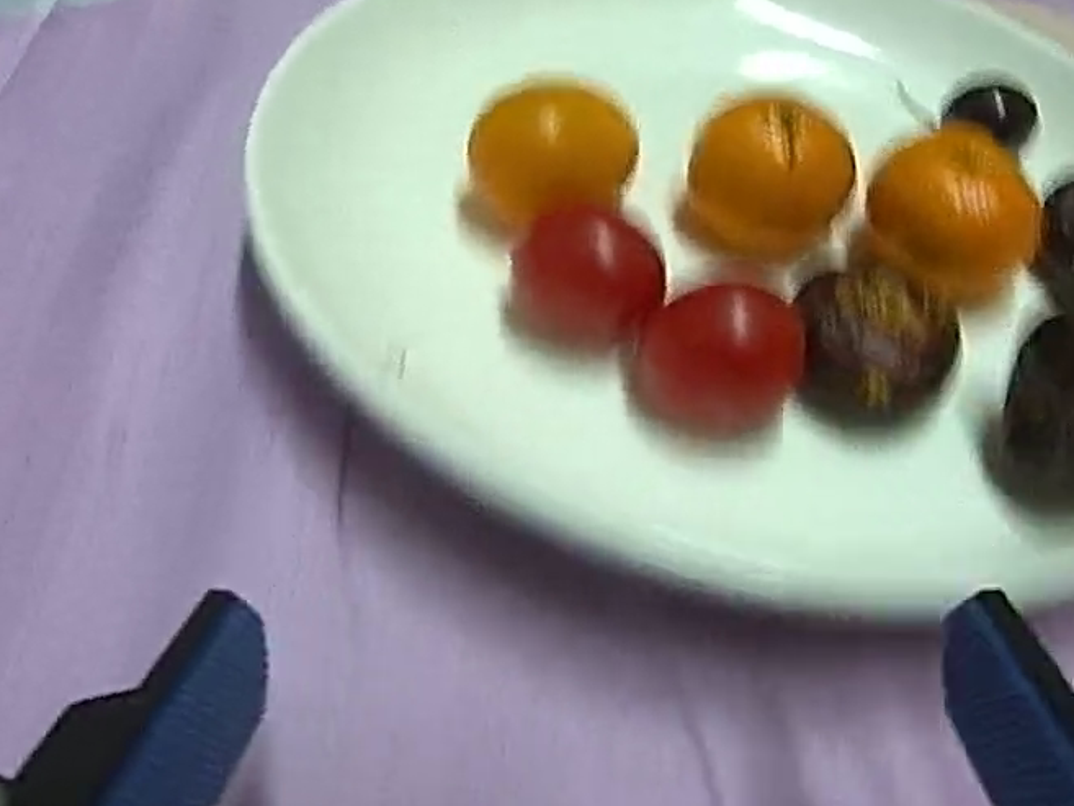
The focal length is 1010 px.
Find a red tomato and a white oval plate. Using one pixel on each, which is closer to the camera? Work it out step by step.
Red tomato: at (586, 277), depth ≈ 19.7 cm
White oval plate: at (677, 18), depth ≈ 31.5 cm
Comparison: 19.7 < 31.5
Answer: red tomato
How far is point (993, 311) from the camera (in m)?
0.241
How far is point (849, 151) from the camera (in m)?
0.232
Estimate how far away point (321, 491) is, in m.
0.188
